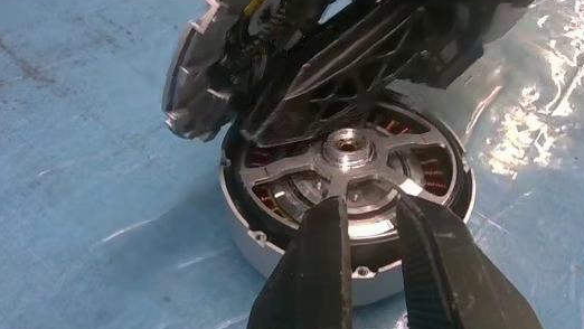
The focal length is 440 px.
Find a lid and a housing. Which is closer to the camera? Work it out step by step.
Lid: at (243, 21), depth: about 11.2 cm
Housing: at (256, 251), depth: about 13.8 cm
Compare the depths: 11.2 < 13.8
Closer: lid
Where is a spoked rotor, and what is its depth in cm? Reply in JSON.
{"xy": [348, 172], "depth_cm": 14.1}
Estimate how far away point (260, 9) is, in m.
0.114
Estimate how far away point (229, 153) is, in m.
0.151
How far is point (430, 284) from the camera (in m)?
0.072
